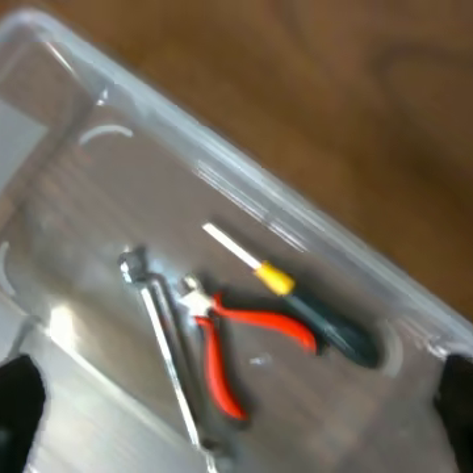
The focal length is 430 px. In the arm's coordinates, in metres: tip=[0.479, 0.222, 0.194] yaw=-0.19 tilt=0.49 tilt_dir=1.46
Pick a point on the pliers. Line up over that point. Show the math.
Pliers: pixel (204, 304)
Going straight down, the gripper lands at: (249, 303)
Gap right in the image ≈ -0.031 m
Gap up in the image ≈ -0.001 m
Image right, in the arm's axes = (cos(yaw), sin(yaw)) = (cos(-0.19), sin(-0.19)) = (0.982, -0.189)
Image up, in the arm's axes = (-sin(yaw), cos(yaw)) = (0.189, 0.982)
Move = gap right × image right + gap up × image up = -0.031 × (0.982, -0.189) + (-0.001) × (0.189, 0.982) = (-0.031, 0.005) m
New position = tip + move = (0.479, 0.222) + (-0.031, 0.005) = (0.448, 0.227) m
Distance to move = √((-0.031)² + 0.005²) = 0.031 m
Already lined up (within 0.02 m)? 0.031 ≥ 0.02, so no
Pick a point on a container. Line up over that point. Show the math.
Container: pixel (51, 170)
Going straight down, the gripper lands at: (249, 303)
Gap right in the image ≈ -0.143 m
Gap up in the image ≈ 0.093 m
Image right, in the arm's axes = (cos(yaw), sin(yaw)) = (cos(-0.19), sin(-0.19)) = (0.982, -0.189)
Image up, in the arm's axes = (-sin(yaw), cos(yaw)) = (0.189, 0.982)
Move = gap right × image right + gap up × image up = -0.143 × (0.982, -0.189) + 0.093 × (0.189, 0.982) = (-0.123, 0.118) m
New position = tip + move = (0.479, 0.222) + (-0.123, 0.118) = (0.356, 0.340) m
Distance to move = √((-0.123)² + 0.118²) = 0.170 m
Already lined up (within 0.02 m)? 0.170 ≥ 0.02, so no
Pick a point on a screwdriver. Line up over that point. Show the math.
Screwdriver: pixel (340, 333)
Going straight down, the gripper lands at: (249, 303)
Gap right in the image ≈ 0.060 m
Gap up in the image ≈ -0.018 m
Image right, in the arm's axes = (cos(yaw), sin(yaw)) = (cos(-0.19), sin(-0.19)) = (0.982, -0.189)
Image up, in the arm's axes = (-sin(yaw), cos(yaw)) = (0.189, 0.982)
Move = gap right × image right + gap up × image up = 0.060 × (0.982, -0.189) + (-0.018) × (0.189, 0.982) = (0.056, -0.029) m
New position = tip + move = (0.479, 0.222) + (0.056, -0.029) = (0.535, 0.193) m
Distance to move = √(0.056² + (-0.029)²) = 0.063 m
Already lined up (within 0.02 m)? 0.063 ≥ 0.02, so no
